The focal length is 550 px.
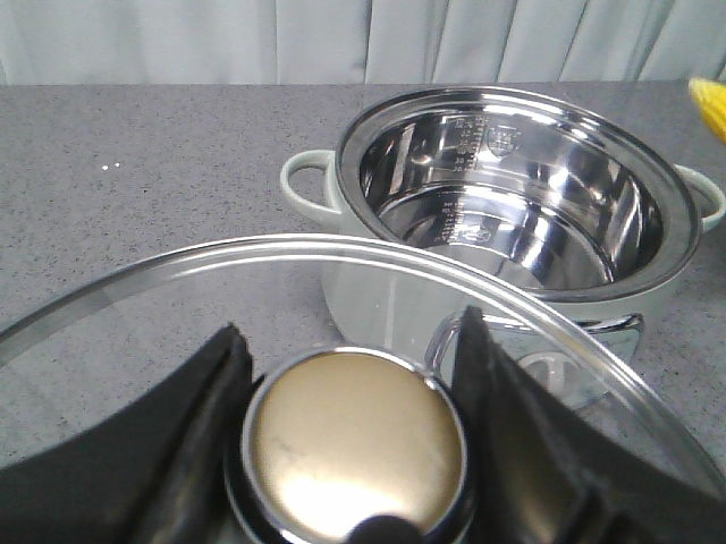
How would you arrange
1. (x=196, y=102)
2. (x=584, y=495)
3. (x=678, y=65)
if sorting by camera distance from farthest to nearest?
(x=678, y=65) → (x=196, y=102) → (x=584, y=495)

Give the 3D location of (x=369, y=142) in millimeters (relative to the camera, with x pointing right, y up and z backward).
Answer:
(4, 75, -397)

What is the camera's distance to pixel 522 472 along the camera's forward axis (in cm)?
8.5

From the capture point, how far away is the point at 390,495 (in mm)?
88

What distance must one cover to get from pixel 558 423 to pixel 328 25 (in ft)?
2.202

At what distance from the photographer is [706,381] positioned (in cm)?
41.9

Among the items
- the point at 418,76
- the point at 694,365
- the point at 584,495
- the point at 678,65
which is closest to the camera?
the point at 584,495

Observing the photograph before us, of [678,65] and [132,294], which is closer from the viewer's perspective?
[132,294]

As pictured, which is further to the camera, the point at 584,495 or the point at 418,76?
the point at 418,76

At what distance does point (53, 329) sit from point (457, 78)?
693 millimetres

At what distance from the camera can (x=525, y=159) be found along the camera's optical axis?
464 mm

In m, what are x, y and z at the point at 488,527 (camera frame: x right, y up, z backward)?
(0.021, -0.047, -0.094)

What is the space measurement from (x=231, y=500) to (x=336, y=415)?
0.022 m

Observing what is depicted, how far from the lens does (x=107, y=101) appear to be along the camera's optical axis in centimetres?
66.1

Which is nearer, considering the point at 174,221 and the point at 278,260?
the point at 278,260

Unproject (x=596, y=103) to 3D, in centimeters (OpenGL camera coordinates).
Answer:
(31.3, 19.3, -75.6)

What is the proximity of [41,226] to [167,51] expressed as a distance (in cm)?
28.9

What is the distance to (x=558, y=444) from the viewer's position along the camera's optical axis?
7.8 centimetres

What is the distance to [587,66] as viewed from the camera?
79.7 cm

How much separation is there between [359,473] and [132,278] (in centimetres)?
11.8

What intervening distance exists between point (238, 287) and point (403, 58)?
1.445 feet

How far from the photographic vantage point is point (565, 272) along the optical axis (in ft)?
1.468

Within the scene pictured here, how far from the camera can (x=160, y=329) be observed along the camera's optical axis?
1.308 ft
